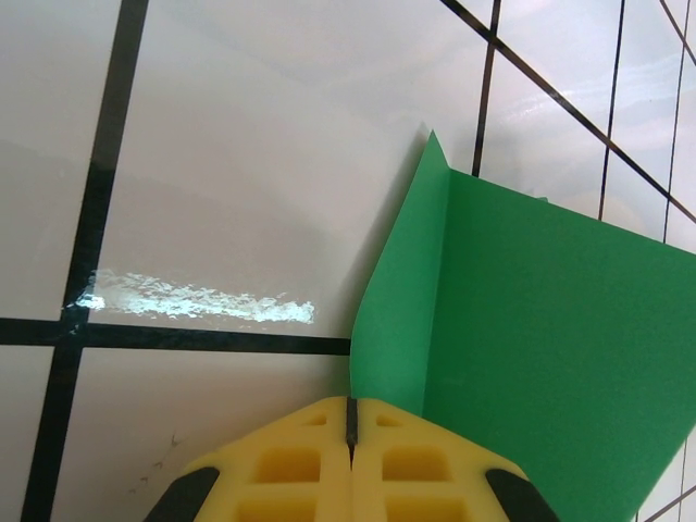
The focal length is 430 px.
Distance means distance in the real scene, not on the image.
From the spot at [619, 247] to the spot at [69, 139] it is 0.105 metres.
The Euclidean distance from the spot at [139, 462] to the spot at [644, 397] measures 0.098 metres.
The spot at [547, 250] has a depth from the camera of 0.098 metres.
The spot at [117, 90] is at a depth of 0.071 metres.
